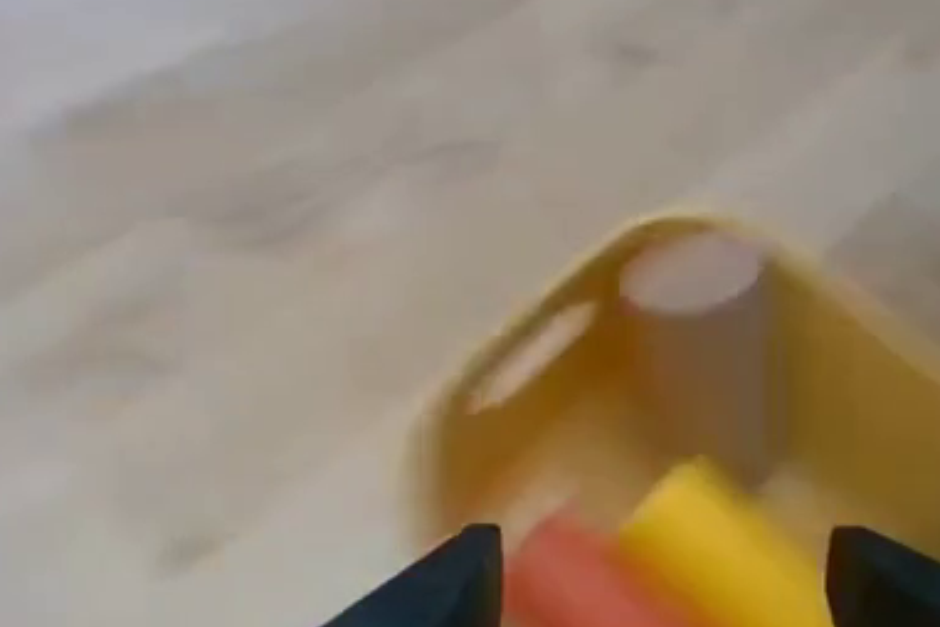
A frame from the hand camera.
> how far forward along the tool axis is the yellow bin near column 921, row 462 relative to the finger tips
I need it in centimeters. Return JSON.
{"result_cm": 8.2}
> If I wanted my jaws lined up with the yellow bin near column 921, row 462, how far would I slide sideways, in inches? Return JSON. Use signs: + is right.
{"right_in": 2.8}
